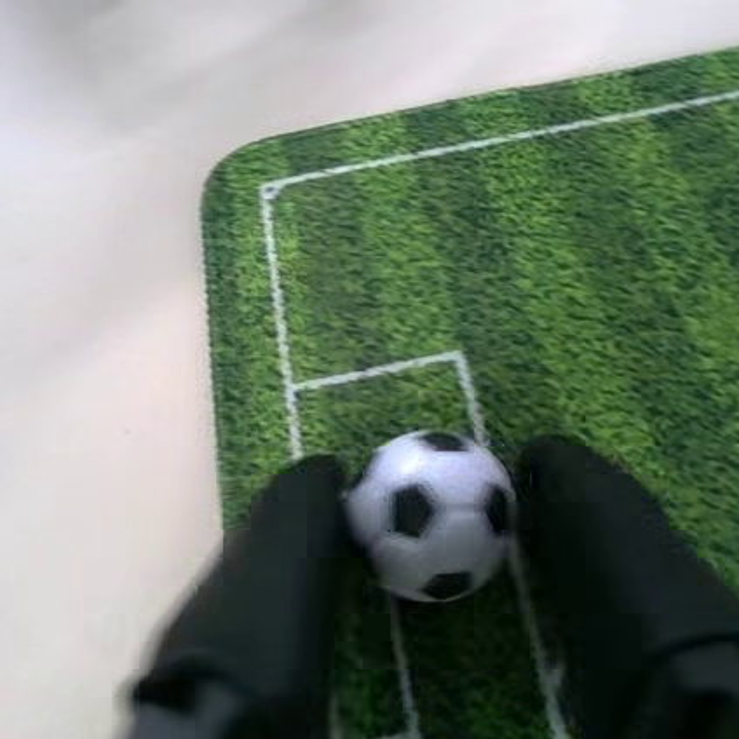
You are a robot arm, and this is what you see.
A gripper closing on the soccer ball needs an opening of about 0.020 metres.
